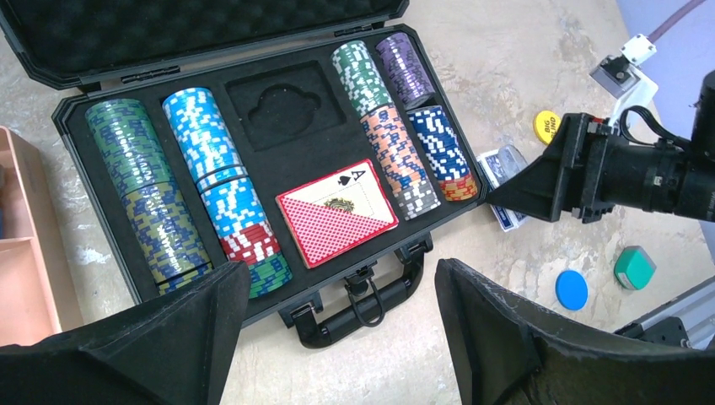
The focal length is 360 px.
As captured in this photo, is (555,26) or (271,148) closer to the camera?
(271,148)

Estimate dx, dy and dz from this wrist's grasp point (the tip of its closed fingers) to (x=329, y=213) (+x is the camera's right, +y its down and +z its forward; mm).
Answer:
(-20, -18, 156)

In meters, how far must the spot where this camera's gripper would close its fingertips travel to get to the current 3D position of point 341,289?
0.211

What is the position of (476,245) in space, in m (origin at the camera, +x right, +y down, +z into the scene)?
(0.134, 0.047, 0.425)

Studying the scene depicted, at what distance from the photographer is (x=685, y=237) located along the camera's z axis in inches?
22.40

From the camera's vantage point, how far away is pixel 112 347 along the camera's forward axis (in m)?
0.067

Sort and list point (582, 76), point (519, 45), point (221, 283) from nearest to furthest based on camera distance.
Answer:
1. point (221, 283)
2. point (519, 45)
3. point (582, 76)

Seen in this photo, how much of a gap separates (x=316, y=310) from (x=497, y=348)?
0.227 meters

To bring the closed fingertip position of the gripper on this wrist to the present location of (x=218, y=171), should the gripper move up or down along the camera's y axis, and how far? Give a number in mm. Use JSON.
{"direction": "up", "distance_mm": 51}

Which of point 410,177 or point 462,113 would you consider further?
point 462,113

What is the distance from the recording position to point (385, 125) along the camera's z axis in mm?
331

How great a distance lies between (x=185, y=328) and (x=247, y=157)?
222 mm

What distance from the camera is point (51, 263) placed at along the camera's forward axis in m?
0.253

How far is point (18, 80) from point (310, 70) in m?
0.240

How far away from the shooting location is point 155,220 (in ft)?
0.831

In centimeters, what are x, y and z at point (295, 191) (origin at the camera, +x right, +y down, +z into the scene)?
(-5.5, -1.2, 29.8)

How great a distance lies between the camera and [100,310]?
0.285 m

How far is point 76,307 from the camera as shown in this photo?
0.898ft

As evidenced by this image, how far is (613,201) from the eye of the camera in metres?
0.334

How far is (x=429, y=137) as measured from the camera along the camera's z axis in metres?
0.356

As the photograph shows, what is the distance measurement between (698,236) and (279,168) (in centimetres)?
67.8

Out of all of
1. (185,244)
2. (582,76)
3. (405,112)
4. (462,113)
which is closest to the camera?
(185,244)

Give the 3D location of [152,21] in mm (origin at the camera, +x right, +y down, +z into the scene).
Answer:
(-166, -146, 283)

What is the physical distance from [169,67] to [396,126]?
19.5 centimetres

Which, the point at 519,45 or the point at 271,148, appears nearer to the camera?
the point at 271,148

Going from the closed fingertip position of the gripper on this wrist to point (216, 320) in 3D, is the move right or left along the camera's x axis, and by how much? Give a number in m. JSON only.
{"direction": "left", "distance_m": 0.039}

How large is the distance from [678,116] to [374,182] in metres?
0.606
